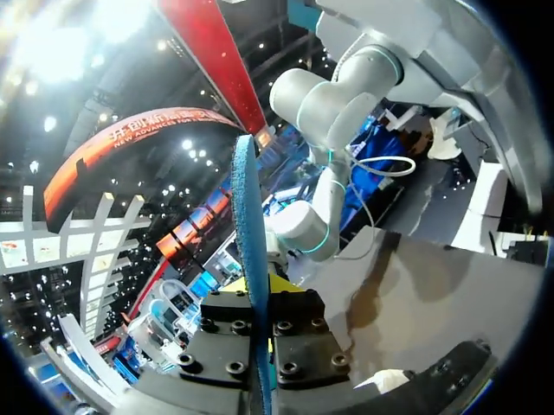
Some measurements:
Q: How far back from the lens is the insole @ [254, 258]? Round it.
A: 7 cm
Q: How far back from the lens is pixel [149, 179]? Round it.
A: 447 cm
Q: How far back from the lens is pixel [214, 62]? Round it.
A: 303 cm
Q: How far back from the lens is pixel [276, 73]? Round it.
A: 494 cm
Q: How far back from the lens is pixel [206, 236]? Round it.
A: 648 cm
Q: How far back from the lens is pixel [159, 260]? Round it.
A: 627 cm
